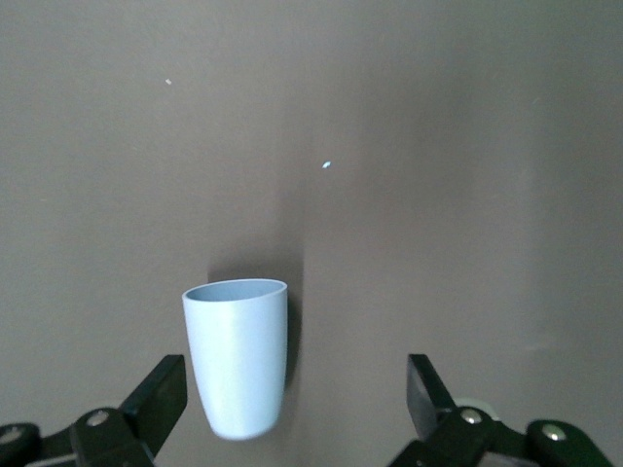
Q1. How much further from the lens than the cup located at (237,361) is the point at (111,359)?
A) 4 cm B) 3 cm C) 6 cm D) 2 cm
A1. C

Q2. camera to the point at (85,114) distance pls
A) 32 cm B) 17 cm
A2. A

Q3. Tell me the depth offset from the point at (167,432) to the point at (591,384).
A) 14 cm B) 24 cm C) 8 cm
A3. B

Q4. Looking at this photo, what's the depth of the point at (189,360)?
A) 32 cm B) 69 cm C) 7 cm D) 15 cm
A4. A

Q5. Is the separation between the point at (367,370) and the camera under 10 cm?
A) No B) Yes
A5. A

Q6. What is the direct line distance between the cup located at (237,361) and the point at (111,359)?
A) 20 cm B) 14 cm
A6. B

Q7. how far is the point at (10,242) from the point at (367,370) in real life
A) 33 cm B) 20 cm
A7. A

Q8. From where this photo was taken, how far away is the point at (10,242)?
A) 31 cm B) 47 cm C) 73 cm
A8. A

